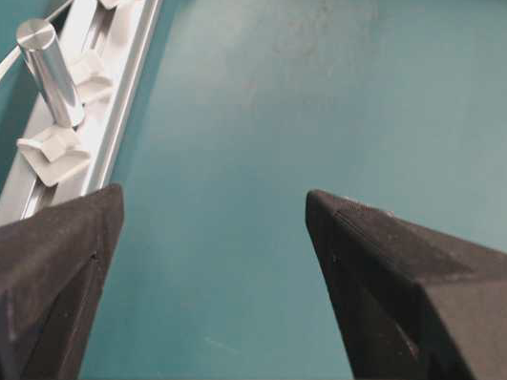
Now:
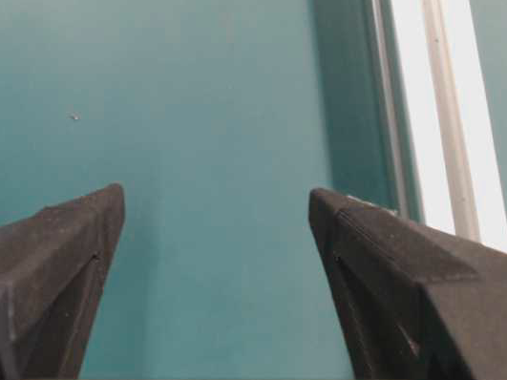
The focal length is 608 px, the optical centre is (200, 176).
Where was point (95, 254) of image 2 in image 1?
on the gripper
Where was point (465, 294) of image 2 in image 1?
on the gripper
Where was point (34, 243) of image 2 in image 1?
on the gripper
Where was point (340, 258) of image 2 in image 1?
on the gripper
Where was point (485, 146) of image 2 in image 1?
out of view
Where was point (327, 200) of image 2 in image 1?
on the gripper
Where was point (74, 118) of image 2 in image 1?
hidden
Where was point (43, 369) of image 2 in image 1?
on the gripper
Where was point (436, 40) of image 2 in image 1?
out of view
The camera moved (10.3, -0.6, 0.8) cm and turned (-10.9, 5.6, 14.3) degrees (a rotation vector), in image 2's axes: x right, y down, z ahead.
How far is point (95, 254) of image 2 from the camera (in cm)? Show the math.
Match in image 1: it moves with the camera, so can't triangulate
Estimated depth ≈ 13.8 cm
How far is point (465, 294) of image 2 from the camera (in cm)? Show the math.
Match in image 1: it moves with the camera, so can't triangulate
Estimated depth ≈ 9.0 cm
